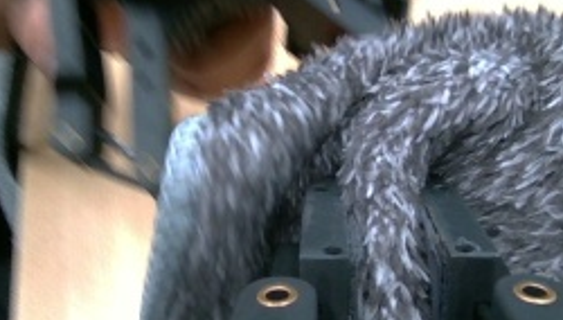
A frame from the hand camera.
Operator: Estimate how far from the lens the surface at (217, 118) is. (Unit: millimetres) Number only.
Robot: 88
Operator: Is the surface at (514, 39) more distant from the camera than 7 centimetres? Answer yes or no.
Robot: yes
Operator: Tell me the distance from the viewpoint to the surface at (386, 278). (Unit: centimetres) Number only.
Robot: 7.3
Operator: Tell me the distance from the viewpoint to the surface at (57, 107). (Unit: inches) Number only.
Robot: 5.2
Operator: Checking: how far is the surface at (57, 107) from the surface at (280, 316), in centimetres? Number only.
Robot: 9.5
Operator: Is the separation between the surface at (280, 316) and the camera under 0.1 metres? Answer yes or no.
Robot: yes
